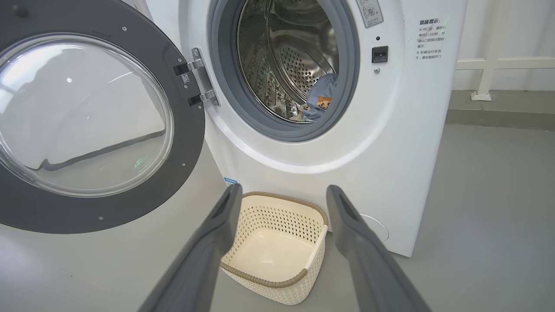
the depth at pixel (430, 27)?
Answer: About 0.239 m.
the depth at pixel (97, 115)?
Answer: About 0.376 m.
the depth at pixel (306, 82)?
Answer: About 0.647 m.
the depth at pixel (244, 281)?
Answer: About 0.422 m.
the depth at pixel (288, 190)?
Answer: About 0.568 m.
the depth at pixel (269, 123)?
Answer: About 0.524 m.
